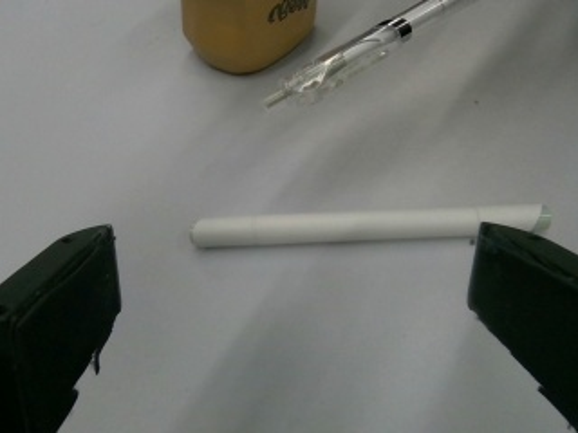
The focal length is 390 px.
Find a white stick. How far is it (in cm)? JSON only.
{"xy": [365, 224], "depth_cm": 16.1}
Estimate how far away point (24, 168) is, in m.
0.219
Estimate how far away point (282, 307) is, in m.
0.157
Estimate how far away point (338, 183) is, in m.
0.187
